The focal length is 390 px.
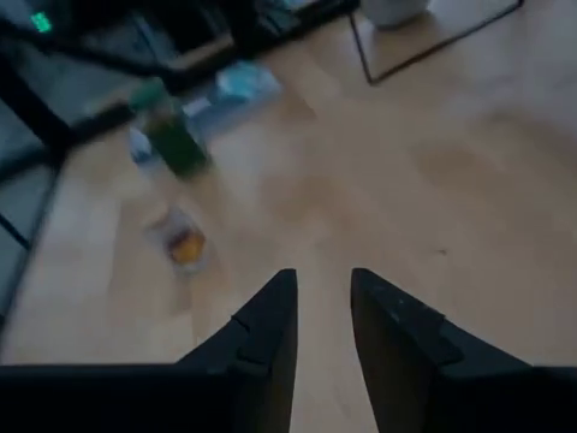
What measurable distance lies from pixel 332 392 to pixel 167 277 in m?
0.190

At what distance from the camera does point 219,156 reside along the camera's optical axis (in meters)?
0.469

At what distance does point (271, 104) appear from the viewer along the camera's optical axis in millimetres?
515

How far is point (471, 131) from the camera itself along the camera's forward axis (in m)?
0.341

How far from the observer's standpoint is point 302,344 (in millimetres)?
259

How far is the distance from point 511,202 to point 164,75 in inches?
21.34

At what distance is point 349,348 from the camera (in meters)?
0.246

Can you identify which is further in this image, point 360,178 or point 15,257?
point 15,257

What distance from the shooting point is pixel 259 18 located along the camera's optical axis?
62.0 cm

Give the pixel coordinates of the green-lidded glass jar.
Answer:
(174, 136)

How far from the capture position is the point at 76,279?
403 millimetres

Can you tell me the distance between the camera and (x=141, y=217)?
1.445ft

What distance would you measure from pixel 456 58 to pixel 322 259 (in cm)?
28.9

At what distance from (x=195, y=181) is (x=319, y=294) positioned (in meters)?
0.231

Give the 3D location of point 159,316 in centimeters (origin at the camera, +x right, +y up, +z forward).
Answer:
(-10.8, -8.4, 32.5)

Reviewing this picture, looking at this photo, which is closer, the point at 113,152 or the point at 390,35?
the point at 390,35

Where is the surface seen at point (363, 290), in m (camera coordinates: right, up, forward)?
(0.017, -0.017, 0.091)

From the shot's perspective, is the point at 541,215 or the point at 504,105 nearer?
the point at 541,215
